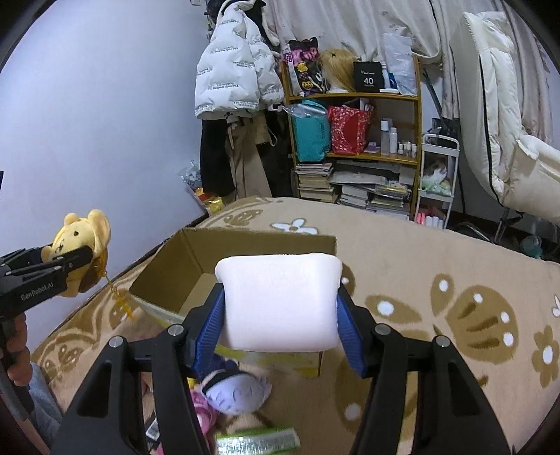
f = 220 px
the spot at pixel [385, 231] vs the box at [196, 259] closest: the box at [196, 259]
pixel of the flower-patterned rug: [438, 280]
